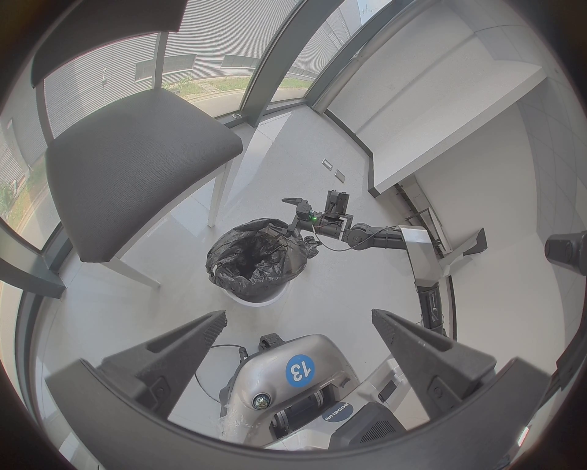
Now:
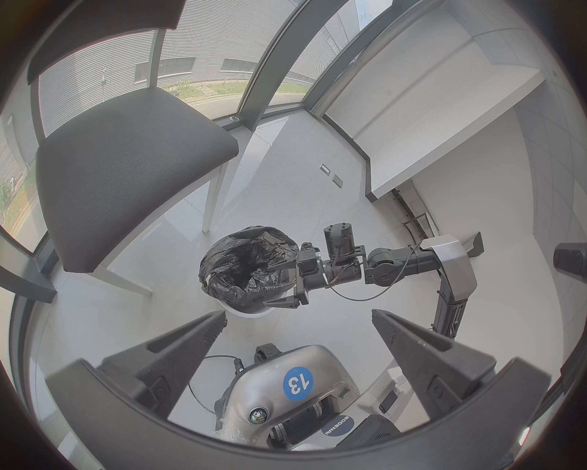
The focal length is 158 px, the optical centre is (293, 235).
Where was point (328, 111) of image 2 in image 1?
[330, 107]
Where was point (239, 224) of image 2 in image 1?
[244, 218]
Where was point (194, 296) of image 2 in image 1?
[200, 289]
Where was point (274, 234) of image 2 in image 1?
[278, 226]
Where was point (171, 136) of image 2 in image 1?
[179, 136]
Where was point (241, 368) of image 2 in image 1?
[246, 356]
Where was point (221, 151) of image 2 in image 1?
[227, 149]
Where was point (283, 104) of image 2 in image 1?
[285, 100]
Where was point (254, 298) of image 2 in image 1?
[259, 288]
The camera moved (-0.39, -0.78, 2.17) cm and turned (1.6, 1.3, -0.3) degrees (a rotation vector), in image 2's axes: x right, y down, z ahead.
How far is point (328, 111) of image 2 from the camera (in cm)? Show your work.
Same point in image 1: (330, 107)
Lens distortion: too large to triangulate
Depth: about 214.8 cm
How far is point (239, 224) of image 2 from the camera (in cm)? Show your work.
Same point in image 1: (244, 218)
Lens distortion: small
Corrected for the turn = (244, 218) rotated by (-1.6, -1.3, 0.3) degrees = (240, 222)
Shift in y = 222 - 224 = -2 px, too small to triangulate
Depth: about 72.8 cm
